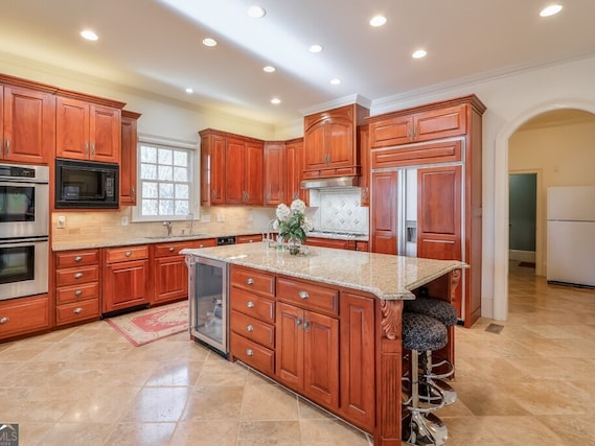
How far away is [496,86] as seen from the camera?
390cm

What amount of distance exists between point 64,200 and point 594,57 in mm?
5966

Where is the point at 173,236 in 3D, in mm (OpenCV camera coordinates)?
(-1880, 205, 4622)

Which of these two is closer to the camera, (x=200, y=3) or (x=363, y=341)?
(x=363, y=341)

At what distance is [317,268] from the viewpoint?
220cm

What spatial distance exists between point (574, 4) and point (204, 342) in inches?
171

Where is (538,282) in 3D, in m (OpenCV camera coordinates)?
(4.39, 1.09, 5.85)

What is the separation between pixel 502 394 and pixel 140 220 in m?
4.56

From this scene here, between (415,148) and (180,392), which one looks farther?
(415,148)

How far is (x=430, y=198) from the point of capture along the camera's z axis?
3.79m

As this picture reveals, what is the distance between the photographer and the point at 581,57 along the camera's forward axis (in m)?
3.44

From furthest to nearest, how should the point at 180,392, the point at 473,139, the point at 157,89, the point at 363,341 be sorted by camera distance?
the point at 157,89 > the point at 473,139 > the point at 180,392 > the point at 363,341

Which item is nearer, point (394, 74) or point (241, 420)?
point (241, 420)

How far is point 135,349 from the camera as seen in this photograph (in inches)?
116

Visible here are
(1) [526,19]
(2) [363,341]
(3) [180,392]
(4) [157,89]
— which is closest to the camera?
(2) [363,341]

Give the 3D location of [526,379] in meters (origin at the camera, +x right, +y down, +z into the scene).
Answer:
(1.80, 1.23, 2.51)

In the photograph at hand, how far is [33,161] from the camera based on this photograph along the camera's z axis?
3.13 m

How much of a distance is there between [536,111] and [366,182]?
2.12 metres

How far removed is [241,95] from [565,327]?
5.06 metres

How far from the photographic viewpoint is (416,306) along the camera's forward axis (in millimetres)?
2196

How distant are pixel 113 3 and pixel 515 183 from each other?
8722 mm

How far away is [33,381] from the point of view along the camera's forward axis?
7.66 ft

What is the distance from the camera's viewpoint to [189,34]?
2.95 m
